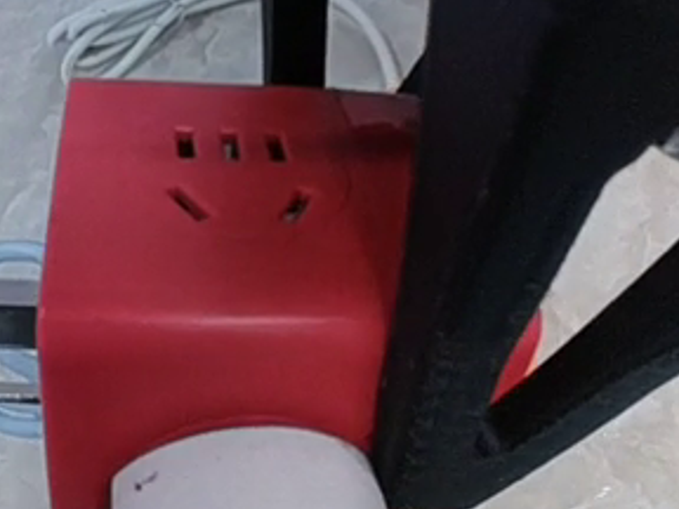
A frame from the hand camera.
Compute the depth of the spot at (298,76) in camera coordinates. Give it in cm.
It's roughly 13.7 centimeters from the lens.
distance from camera to the spot at (147,12), in cm?
48.3 centimeters.
Depth reading at the spot at (281,93), in cm?
Depth: 12.3 centimeters.
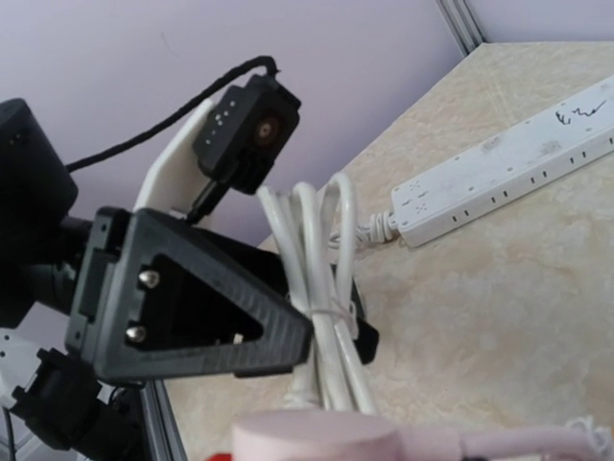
Compute the depth of the spot at (603,376) in camera coordinates. Give it in cm.
It's roughly 28.4 centimeters from the lens.
distance from camera to the spot at (142,275), in cm?
17.3 centimeters.
Depth reading at the spot at (416,253), in cm?
Depth: 48.7 centimeters.
